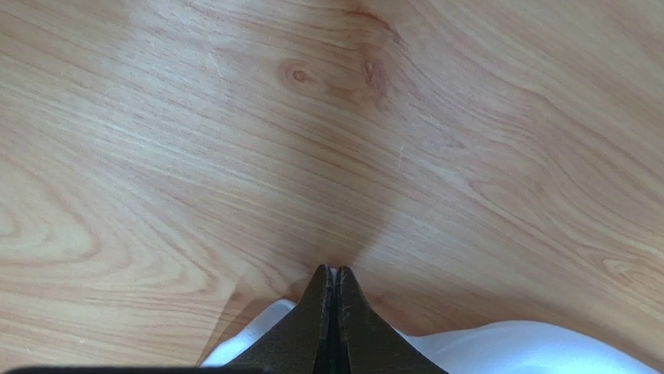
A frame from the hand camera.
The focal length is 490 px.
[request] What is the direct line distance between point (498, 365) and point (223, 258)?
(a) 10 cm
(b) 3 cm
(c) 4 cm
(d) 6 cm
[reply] a
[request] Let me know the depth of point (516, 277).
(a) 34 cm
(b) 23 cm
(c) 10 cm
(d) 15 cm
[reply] d
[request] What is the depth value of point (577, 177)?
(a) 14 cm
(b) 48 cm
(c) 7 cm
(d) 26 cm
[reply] a
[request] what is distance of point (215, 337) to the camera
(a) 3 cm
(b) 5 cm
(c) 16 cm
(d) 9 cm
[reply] c
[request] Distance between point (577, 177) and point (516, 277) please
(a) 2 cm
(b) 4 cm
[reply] b
